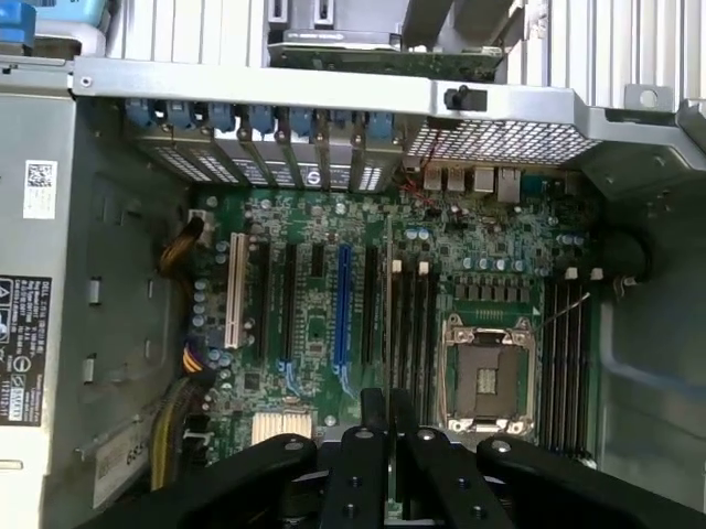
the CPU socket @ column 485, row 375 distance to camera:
33.9 cm.
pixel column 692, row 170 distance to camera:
21.7 cm.
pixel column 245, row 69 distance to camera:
18.9 cm.
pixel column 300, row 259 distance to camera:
33.8 cm.
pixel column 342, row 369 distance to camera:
32.2 cm.
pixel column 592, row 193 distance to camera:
34.9 cm.
